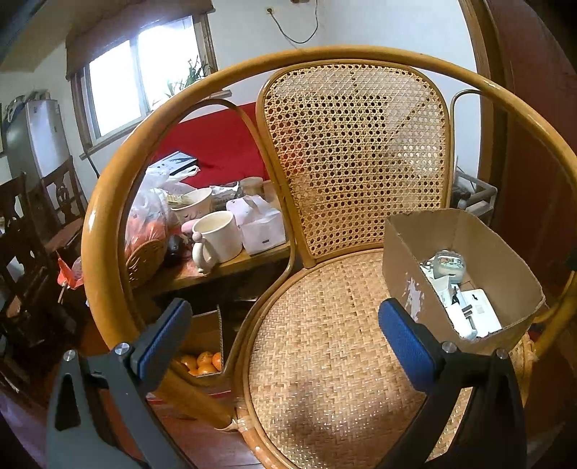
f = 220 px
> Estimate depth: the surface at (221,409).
~0.183 meters
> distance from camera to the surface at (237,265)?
~0.472 meters
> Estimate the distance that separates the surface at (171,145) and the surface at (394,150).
~1.743 meters
